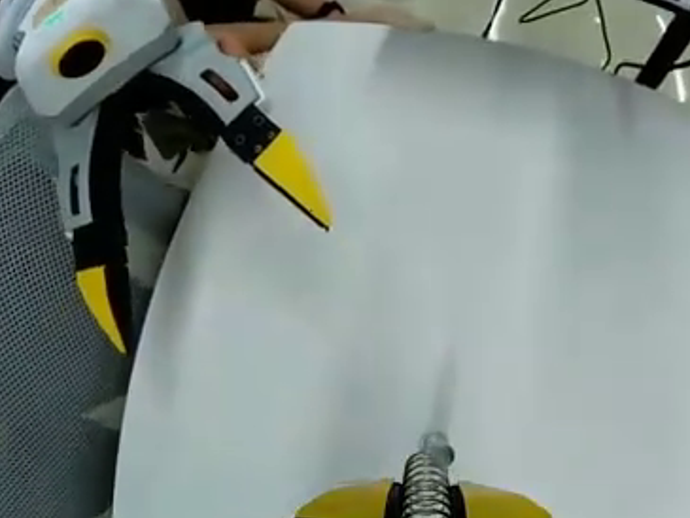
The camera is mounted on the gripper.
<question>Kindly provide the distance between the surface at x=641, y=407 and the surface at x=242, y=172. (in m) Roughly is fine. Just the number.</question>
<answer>0.34</answer>
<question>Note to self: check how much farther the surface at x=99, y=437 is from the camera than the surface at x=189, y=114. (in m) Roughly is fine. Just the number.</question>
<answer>0.06</answer>
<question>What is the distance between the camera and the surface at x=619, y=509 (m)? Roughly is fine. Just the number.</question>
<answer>0.17</answer>
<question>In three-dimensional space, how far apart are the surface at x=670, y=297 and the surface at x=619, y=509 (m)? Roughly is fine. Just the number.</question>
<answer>0.16</answer>
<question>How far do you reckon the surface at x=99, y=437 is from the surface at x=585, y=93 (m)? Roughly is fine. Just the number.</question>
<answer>0.51</answer>
